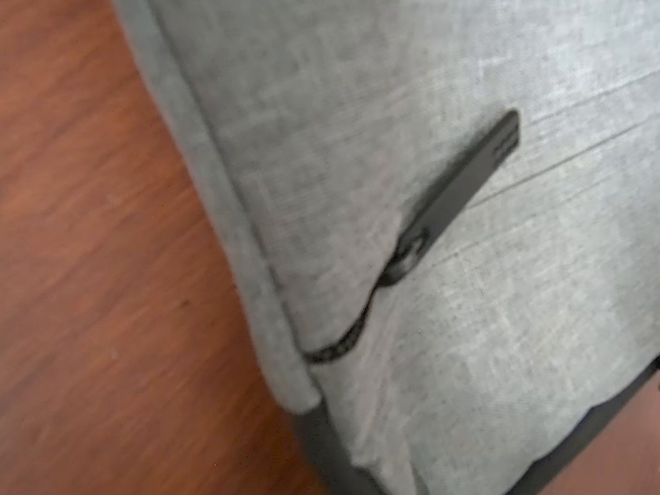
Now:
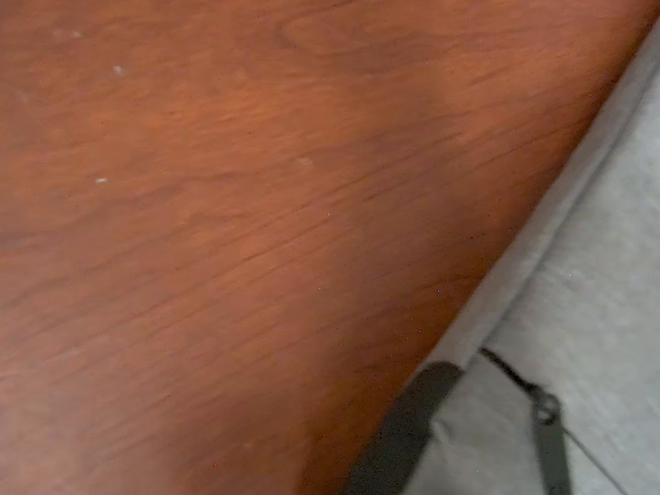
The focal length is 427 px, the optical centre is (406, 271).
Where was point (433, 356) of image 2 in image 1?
moved
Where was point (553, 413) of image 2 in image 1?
moved
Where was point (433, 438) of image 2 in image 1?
moved
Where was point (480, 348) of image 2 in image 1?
moved
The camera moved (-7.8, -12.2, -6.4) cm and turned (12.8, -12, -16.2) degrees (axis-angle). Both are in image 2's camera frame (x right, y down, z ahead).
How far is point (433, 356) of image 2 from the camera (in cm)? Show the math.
Match in image 1: it moved, so can't triangulate
Estimated depth ≈ 12.1 cm
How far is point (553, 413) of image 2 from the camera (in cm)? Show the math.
Match in image 1: it moved, so can't triangulate
Estimated depth ≈ 12.0 cm
